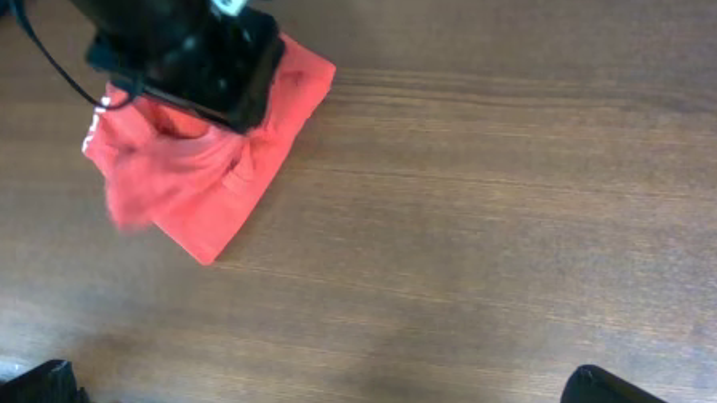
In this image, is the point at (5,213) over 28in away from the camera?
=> No
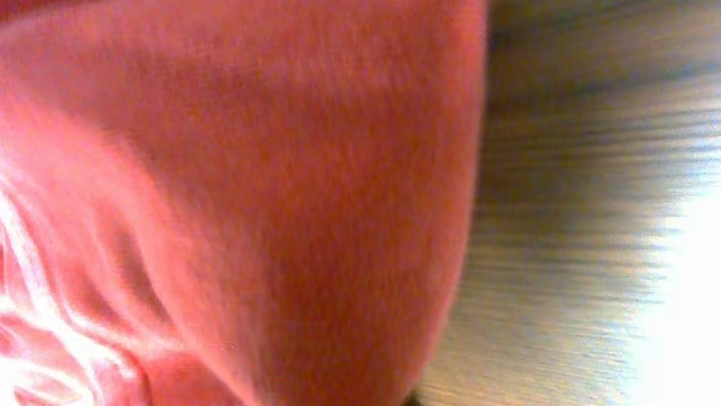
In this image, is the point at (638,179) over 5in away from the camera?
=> No
